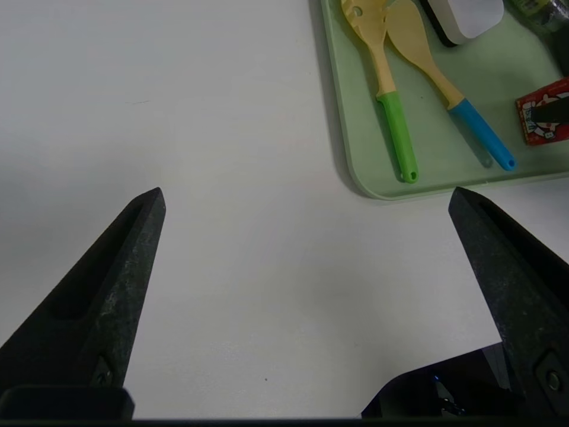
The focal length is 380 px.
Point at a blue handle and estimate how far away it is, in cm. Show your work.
Position in the image: (462, 110)
Edge pixels: (458, 104), (514, 166)
Size in the image = sqrt((514 - 458)^2 + (166 - 104)^2) = 84 px
Real size: about 7.7 cm
Depth = focal length * real size / size in the image = 380 * 7.7 / 84 = 34.8 cm
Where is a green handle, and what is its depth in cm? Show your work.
Position in the image: (388, 98)
Edge pixels: (386, 93), (415, 182)
Size in the image = sqrt((415 - 386)^2 + (182 - 93)^2) = 94 px
Real size: about 7.7 cm
Depth = focal length * real size / size in the image = 380 * 7.7 / 94 = 31.1 cm
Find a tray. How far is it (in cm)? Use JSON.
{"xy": [499, 67], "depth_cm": 36.6}
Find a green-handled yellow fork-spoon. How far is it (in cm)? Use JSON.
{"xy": [373, 28], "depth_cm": 31.2}
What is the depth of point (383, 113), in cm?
32.6
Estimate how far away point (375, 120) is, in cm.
32.3
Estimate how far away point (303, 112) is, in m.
0.307
